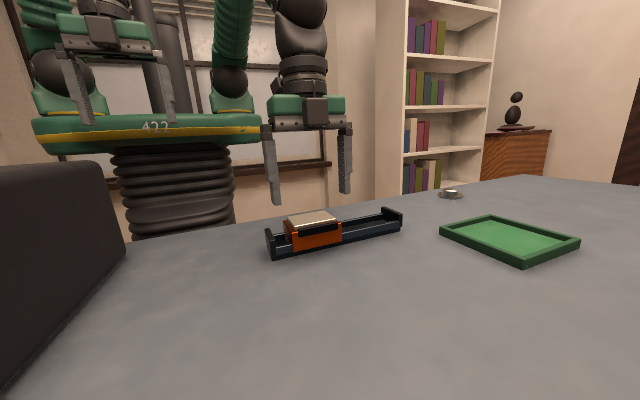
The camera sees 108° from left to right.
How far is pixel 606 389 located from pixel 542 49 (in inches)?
125.05

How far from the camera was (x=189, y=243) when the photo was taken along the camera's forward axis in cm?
47.2

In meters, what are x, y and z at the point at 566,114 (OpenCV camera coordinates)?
(2.236, -0.776, 2.103)

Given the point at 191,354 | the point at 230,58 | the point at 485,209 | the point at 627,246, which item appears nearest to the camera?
the point at 191,354

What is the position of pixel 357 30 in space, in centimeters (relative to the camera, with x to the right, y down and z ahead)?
(37.7, -170.4, 233.0)

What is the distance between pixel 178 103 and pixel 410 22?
171.2 centimetres

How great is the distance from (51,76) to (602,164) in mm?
3311

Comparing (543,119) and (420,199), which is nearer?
(420,199)

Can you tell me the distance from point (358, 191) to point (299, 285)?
2.498m

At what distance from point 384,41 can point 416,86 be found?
17.43 inches

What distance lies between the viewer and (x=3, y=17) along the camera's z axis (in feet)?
4.678

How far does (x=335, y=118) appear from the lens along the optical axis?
1.135ft

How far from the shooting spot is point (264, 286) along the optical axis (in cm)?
31.8

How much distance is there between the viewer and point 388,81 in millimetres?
1861

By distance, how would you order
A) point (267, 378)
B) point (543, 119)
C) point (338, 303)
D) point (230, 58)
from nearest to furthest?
point (267, 378)
point (338, 303)
point (230, 58)
point (543, 119)

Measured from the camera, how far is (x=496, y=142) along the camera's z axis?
2.129 metres

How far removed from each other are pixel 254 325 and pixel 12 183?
27.7cm

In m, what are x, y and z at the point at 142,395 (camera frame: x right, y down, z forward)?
(-0.144, 0.158, 0.188)

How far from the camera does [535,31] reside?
2218 mm

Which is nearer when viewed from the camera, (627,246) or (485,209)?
(627,246)

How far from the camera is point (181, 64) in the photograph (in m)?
0.815

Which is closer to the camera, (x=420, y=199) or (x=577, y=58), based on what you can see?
(x=420, y=199)

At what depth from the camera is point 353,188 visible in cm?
272.2
